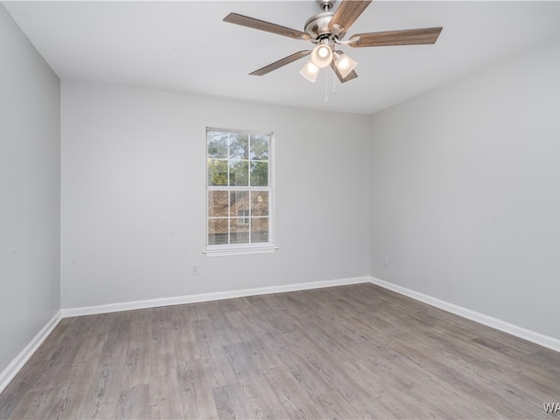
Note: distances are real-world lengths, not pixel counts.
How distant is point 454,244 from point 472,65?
1.86 metres

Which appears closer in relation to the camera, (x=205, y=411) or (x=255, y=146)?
(x=205, y=411)

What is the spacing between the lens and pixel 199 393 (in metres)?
1.94

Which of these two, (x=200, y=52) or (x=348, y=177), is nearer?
(x=200, y=52)

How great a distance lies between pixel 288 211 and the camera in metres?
4.25

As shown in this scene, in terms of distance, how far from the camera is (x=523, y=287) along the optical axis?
9.12ft

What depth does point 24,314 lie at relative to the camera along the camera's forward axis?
2.32 metres

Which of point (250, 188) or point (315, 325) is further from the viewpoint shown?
point (250, 188)

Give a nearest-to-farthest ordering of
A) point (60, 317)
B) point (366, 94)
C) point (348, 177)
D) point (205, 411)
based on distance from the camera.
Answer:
point (205, 411), point (60, 317), point (366, 94), point (348, 177)

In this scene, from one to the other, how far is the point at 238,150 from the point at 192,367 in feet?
8.97

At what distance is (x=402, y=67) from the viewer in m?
3.01

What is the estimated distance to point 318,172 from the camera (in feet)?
14.5

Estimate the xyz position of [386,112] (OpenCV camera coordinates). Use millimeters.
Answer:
(1538, -1415, 4381)

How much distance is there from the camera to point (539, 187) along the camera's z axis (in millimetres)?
2651

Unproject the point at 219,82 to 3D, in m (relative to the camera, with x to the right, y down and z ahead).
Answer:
(-0.67, -1.42, 3.32)

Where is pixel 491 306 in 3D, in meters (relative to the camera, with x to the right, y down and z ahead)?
(2.11, 0.96, 3.04)

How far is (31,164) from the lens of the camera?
248cm

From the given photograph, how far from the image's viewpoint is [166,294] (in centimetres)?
363

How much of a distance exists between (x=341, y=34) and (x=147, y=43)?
1.65 metres

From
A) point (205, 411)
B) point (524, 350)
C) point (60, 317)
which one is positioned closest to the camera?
point (205, 411)

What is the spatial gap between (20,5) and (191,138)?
1.91 m

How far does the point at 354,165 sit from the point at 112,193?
11.0 ft

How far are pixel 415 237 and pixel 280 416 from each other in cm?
294
